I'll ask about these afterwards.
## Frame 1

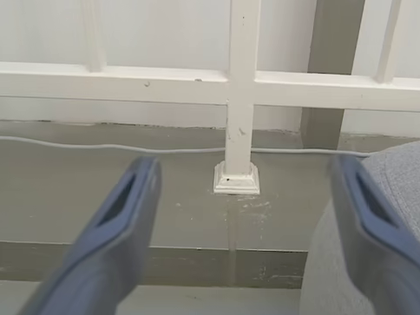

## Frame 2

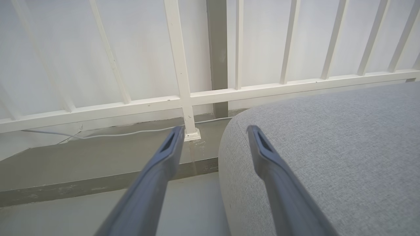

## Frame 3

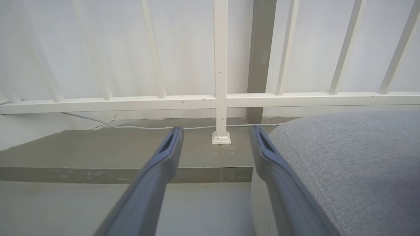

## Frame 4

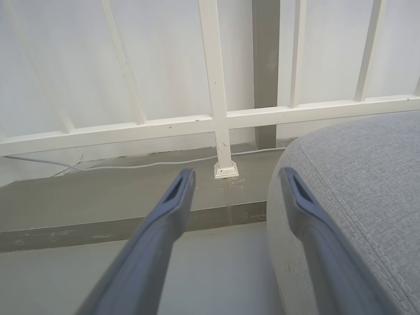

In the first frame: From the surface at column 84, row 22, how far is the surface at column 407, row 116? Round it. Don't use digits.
Sixty-three centimetres.
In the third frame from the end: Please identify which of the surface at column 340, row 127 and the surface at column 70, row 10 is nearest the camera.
The surface at column 340, row 127.
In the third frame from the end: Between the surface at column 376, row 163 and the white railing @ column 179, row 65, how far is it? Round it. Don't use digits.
Fifty-one centimetres.
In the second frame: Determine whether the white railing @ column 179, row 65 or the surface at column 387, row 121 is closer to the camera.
The surface at column 387, row 121.
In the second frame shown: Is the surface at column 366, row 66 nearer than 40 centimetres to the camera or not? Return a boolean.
False
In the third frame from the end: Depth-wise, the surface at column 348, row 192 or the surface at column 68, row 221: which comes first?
The surface at column 348, row 192.
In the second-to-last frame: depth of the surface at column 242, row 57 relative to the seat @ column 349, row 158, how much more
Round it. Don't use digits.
Fifty-seven centimetres.
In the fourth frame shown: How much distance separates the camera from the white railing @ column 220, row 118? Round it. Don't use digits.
Fifty-six centimetres.
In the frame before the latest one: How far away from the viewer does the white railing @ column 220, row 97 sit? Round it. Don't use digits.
Fifty-seven centimetres.
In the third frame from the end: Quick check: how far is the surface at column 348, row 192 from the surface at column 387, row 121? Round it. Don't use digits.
Fifteen centimetres.
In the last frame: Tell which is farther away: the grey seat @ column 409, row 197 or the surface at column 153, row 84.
The surface at column 153, row 84.
